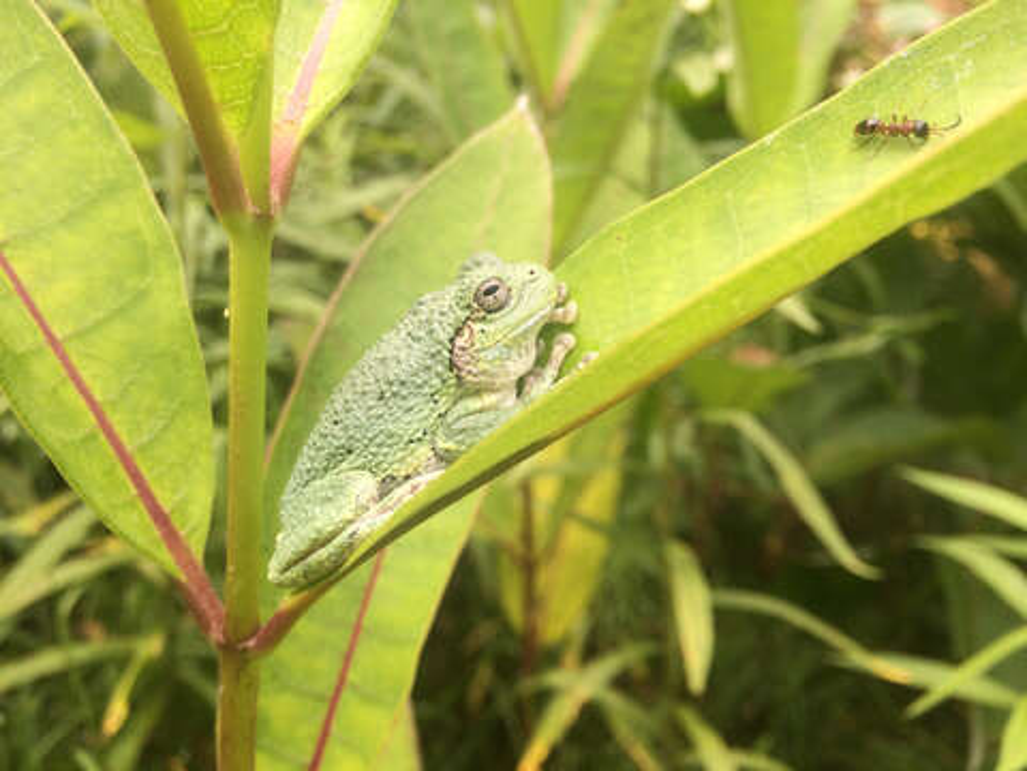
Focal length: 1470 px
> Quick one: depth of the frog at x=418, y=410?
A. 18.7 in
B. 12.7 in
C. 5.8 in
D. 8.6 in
C
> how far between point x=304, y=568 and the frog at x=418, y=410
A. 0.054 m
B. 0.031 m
B
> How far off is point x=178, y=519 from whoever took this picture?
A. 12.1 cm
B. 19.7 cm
A
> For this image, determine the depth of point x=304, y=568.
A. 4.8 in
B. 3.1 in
A
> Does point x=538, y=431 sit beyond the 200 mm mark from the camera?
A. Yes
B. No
B
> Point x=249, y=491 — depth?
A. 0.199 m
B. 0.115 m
B
